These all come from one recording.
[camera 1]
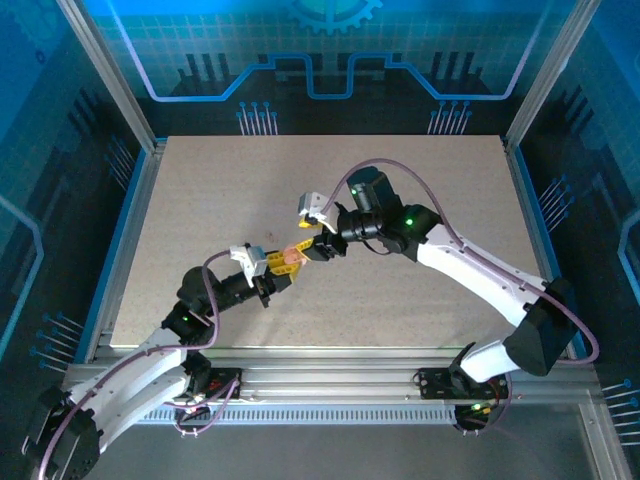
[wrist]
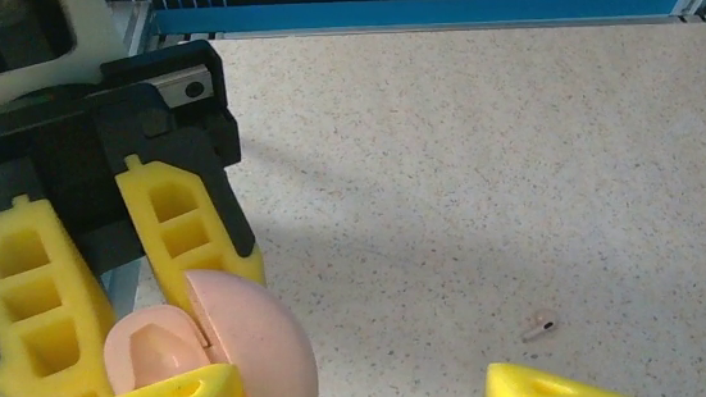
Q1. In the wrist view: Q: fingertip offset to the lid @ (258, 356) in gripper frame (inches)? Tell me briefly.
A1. That's 0.8 in left, 0.0 in up and 0.3 in forward.

